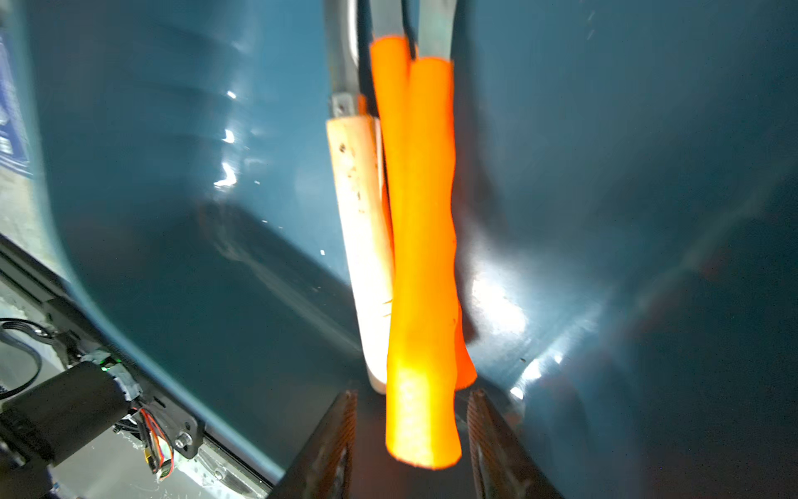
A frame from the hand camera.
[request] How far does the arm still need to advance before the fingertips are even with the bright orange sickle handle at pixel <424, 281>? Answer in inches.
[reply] 1.2 in
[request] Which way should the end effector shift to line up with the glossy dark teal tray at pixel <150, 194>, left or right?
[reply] Left
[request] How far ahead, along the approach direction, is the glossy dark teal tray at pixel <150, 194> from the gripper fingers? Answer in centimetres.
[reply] 7.9 cm
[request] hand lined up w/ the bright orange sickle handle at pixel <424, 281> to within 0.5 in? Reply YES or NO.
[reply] NO
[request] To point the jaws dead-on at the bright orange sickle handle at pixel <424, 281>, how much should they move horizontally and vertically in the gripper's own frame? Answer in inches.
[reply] Right 0.2 in; up 1.1 in
